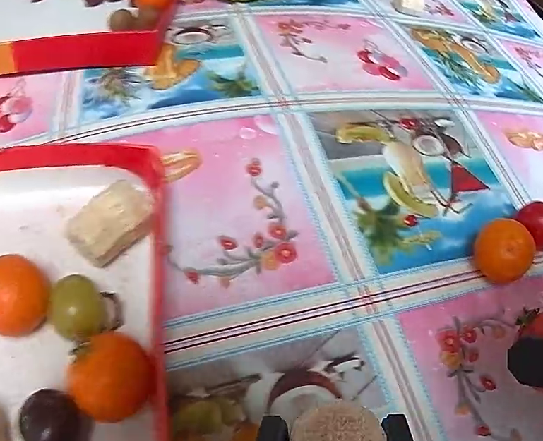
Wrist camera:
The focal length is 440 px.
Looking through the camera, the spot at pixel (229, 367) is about 18 cm away.
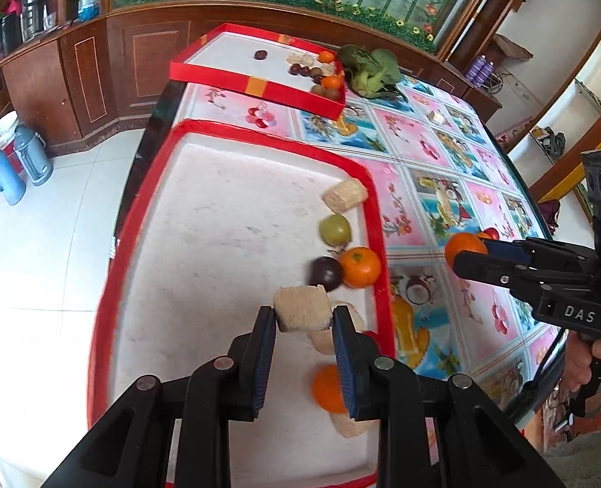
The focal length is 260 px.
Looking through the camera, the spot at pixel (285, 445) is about 14 cm away.
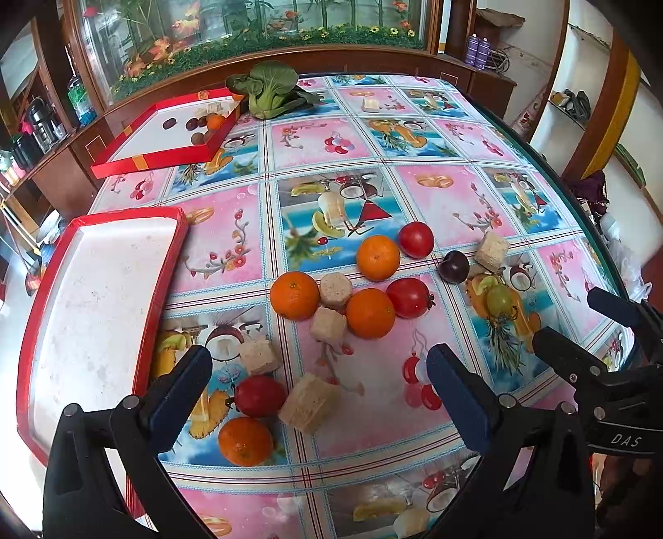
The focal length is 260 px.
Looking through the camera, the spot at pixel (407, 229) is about 21 cm away.
